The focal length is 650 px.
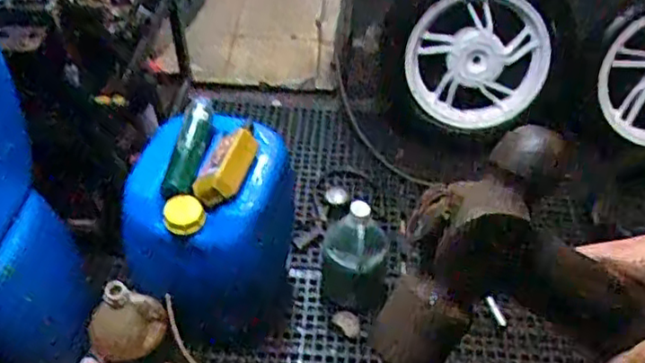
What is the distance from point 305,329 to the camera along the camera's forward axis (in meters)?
1.44

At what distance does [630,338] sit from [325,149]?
1.59 meters

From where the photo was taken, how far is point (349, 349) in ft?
4.69

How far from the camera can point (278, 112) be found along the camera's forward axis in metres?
2.11

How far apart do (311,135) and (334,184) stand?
12.50 inches

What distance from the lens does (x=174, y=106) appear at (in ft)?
6.20

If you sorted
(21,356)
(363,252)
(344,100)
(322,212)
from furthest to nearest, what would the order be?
(344,100), (322,212), (363,252), (21,356)

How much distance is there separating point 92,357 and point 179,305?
0.19 metres

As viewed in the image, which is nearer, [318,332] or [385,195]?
[318,332]

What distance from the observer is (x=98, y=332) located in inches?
47.75

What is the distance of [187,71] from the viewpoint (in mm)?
1881

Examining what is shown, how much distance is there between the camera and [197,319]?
1.38m

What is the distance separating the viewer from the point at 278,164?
130.2 cm

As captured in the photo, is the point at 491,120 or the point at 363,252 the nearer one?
the point at 363,252

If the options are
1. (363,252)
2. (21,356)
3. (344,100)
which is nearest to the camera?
(21,356)

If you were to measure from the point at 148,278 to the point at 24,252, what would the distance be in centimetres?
24.5

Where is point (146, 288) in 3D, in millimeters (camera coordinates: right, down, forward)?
(-367, 224, 1353)

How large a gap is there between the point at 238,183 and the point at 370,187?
2.233ft

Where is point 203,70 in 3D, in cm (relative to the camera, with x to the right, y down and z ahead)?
(-38.3, -35.7, 208.6)

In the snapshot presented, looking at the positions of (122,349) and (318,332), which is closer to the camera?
(122,349)

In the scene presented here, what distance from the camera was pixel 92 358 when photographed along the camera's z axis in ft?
4.20

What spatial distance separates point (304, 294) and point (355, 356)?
0.706 feet

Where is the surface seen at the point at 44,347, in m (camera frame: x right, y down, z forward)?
(-0.512, 0.305, 1.192)
